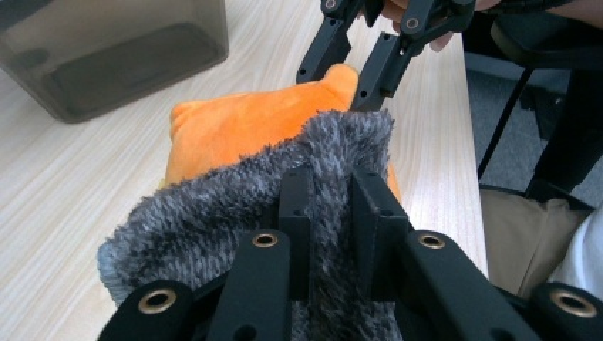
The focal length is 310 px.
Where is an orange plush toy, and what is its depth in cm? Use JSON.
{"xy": [225, 127], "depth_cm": 12.7}
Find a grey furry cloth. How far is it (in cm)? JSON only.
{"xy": [172, 245], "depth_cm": 8.7}
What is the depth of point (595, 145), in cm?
40.7
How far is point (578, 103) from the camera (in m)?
0.382
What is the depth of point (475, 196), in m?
0.251
